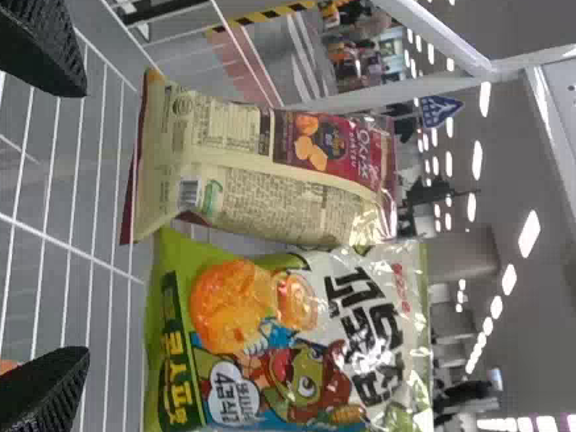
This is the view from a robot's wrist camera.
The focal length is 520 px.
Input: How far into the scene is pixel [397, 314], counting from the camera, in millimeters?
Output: 419 millimeters.
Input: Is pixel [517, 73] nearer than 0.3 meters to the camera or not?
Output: No.
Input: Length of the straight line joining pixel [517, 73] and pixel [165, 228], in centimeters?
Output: 35.3 centimeters.
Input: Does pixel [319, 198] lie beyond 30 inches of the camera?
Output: No.
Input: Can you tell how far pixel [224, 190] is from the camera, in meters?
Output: 0.411 meters.
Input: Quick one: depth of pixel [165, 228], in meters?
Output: 0.408 meters.
